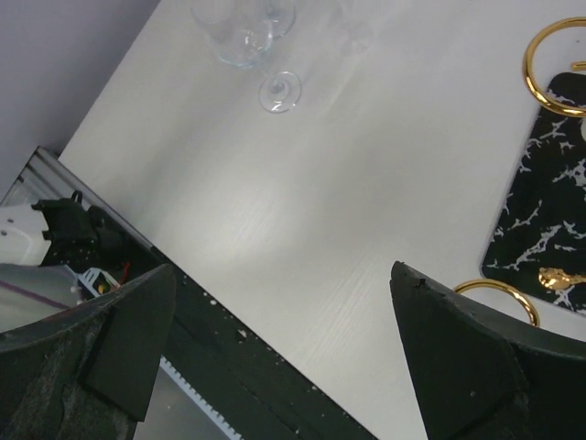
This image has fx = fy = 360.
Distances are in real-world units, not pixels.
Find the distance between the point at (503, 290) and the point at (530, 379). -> 40.0 cm
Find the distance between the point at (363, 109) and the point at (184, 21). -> 39.0 cm
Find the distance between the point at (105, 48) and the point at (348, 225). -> 60.2 cm
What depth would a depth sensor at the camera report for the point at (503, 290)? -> 40.9 cm
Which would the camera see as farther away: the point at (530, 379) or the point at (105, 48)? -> the point at (105, 48)
